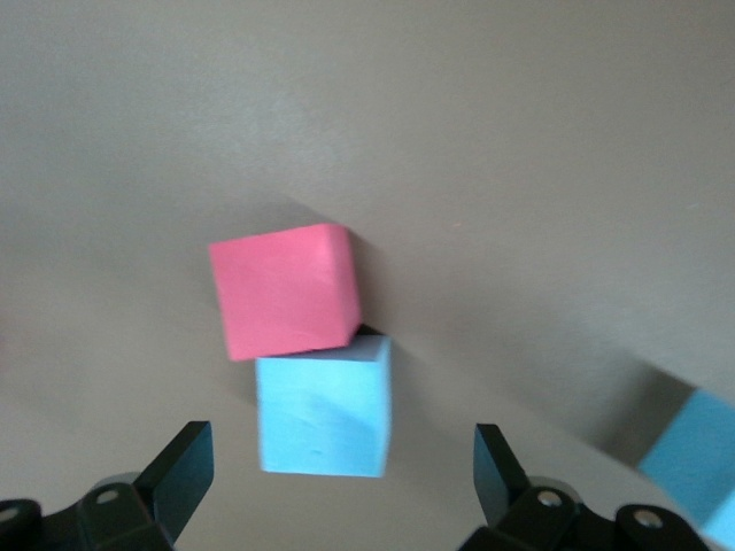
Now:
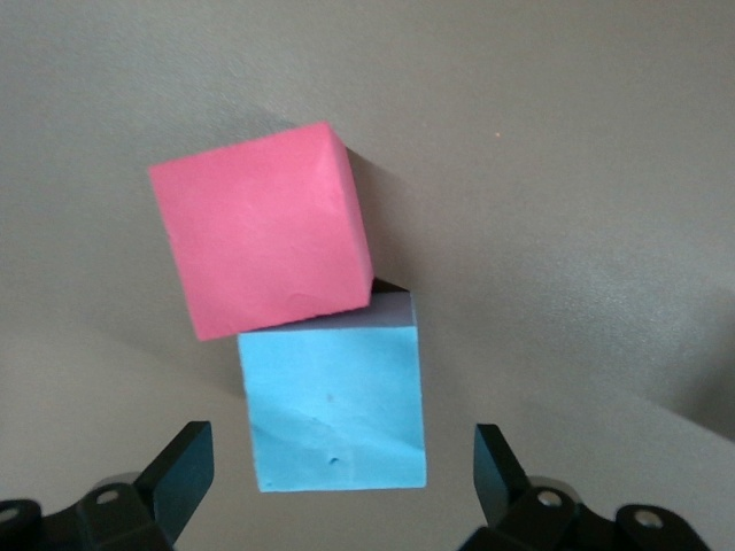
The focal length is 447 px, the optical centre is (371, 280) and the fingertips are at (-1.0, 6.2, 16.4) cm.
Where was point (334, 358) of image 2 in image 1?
[320, 380]
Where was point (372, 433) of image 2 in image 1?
[344, 435]
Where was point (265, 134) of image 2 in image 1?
[286, 224]
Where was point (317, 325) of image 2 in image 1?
[310, 356]
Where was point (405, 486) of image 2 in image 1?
[365, 475]
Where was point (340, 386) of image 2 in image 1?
[323, 400]
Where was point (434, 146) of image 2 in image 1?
[410, 231]
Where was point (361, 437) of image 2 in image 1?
[336, 437]
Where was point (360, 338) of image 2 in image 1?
[338, 367]
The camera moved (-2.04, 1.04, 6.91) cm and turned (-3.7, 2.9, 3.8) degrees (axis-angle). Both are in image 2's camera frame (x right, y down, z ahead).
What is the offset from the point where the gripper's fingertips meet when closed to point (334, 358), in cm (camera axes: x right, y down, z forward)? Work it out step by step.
Same point in image 1: (320, 380)
Lens distortion: small
With the camera's turn undone = (320, 380) rotated by (3.7, -2.9, -3.8) degrees = (303, 355)
Disparity in x = 303 − 334 = -31 px
Pixels from centre = 303 − 371 = -68 px
Depth = (focal length × move right − pixels from centre × move ahead) ÷ disparity = (447 × (-2.04) − (-68) × 6.91) ÷ (-31) = (-911.88 − (-469.88)) ÷ (-31) = -442 ÷ (-31) = 14.3 cm
Right of the camera = (x − centre x) × depth ÷ focal length = (334 − 371) × 14.3 ÷ 447 = -1.2 cm
Down from the camera = (y − centre y) × depth ÷ focal length = (358 − 280) × 14.3 ÷ 447 = 2.5 cm
From the fingertips = (right, down, depth) − fingertips = (-1.2, 2.5, 14.3) − (-1.0, 6.2, 16.4) = (-0.2, -3.7, -2.1) cm
Between the fingers? no
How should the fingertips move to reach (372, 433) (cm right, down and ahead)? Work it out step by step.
Same point in image 1: (344, 435)
Lens distortion: small
With the camera's turn undone = (344, 435) rotated by (3.7, -2.9, -3.8) degrees = (331, 406)
Disparity in x = 331 − 372 = -41 px
Pixels from centre = 331 − 371 = -40 px
Depth = (focal length × move right − pixels from centre × move ahead) ÷ disparity = (447 × (-2.04) − (-40) × 6.91) ÷ (-41) = (-911.88 − (-276.4)) ÷ (-41) = -635.48 ÷ (-41) = 15.5 cm
Right of the camera = (x − centre x) × depth ÷ focal length = (372 − 371) × 15.5 ÷ 447 = 0.0 cm
Down from the camera = (y − centre y) × depth ÷ focal length = (433 − 280) × 15.5 ÷ 447 = 5.3 cm
From the fingertips = (right, down, depth) − fingertips = (0.0, 5.3, 15.5) − (-1.0, 6.2, 16.4) = (1.0, -0.9, -0.9) cm
Between the fingers? yes
